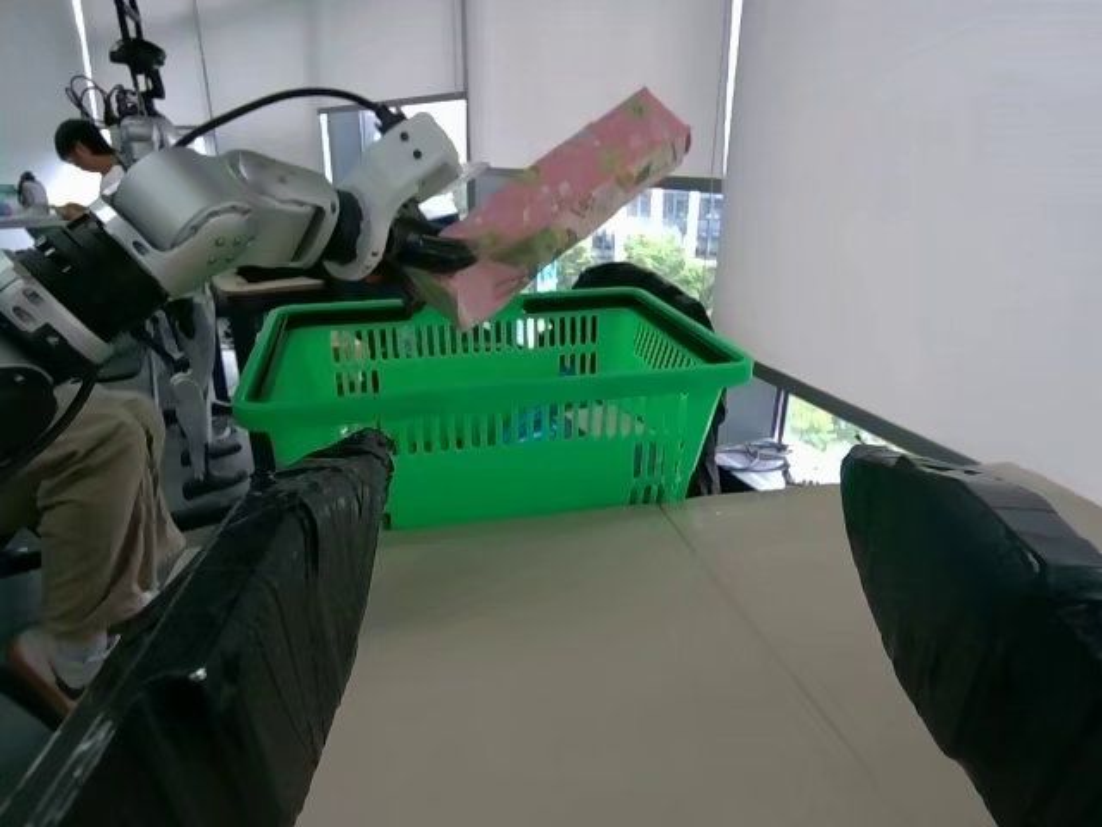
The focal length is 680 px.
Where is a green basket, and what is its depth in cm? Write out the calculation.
Position in the image: (484, 440)
Edges: (242, 422), (718, 398)
Size in the image = √((718 − 242)² + (422 − 398)²) = 477 px
Actual size ≈ 35.1 cm
Depth = focal length × actual size / size in the image = 680 × 35.1 / 477 = 50.0 cm
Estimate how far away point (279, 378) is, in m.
0.54
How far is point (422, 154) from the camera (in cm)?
40.2
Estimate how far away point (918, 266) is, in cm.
84.2
